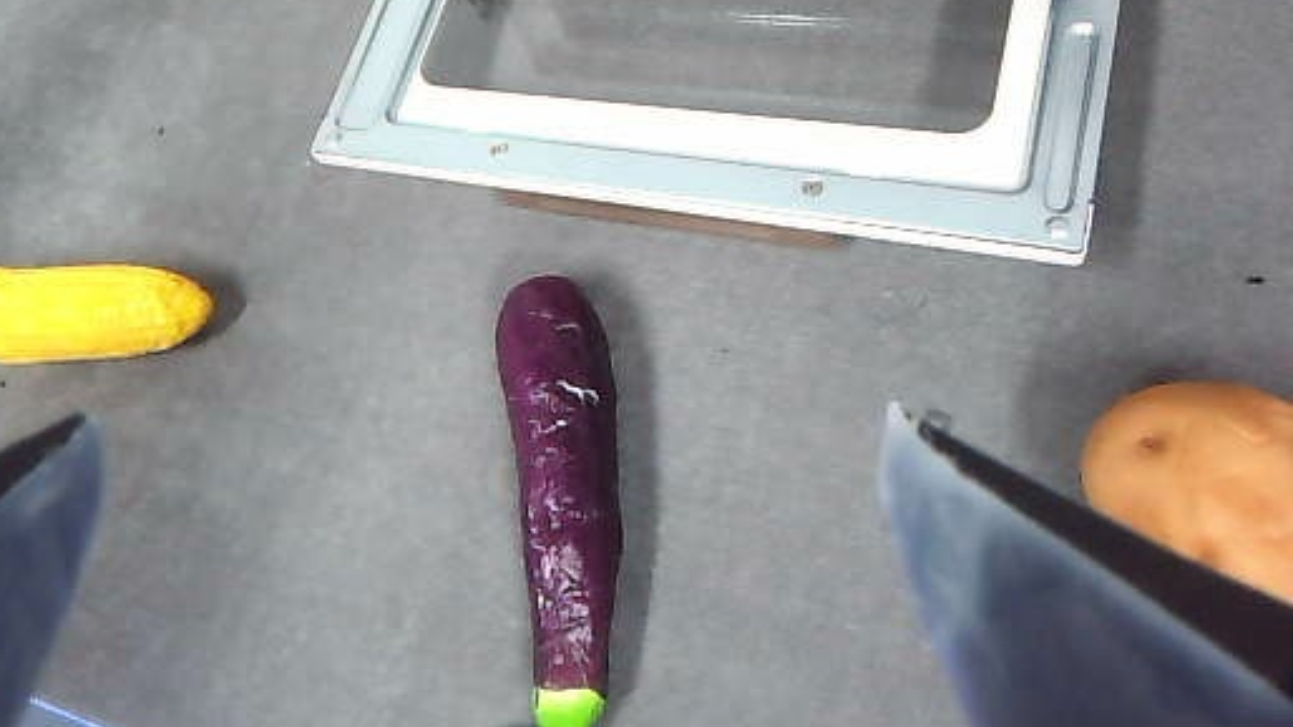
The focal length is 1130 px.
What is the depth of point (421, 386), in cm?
45.5
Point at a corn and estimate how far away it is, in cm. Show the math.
Location: (74, 310)
Opposite edges: (73, 266), (77, 361)
Size in the image = sqrt((77 - 73)^2 + (361 - 266)^2) = 95 px
Physical size ≈ 4.1 cm
Distance = focal length * physical size / size in the image = 1130 * 4.1 / 95 = 48.8 cm
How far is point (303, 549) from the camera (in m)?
0.443
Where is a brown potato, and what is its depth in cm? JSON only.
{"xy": [1193, 486], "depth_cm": 30.4}
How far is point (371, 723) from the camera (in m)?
0.078
